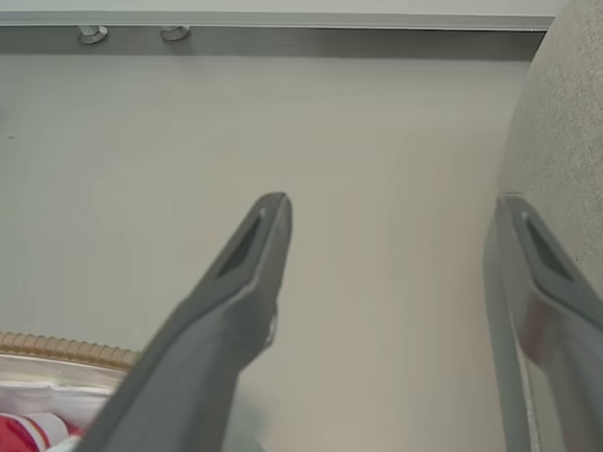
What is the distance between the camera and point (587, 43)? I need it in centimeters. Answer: 21.5 cm
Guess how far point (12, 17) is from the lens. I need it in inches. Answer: 25.1 in
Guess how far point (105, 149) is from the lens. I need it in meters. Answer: 0.597 m
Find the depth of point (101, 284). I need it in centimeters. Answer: 50.5 cm
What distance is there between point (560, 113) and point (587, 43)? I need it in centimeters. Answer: 3.5 cm
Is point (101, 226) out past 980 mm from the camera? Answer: no
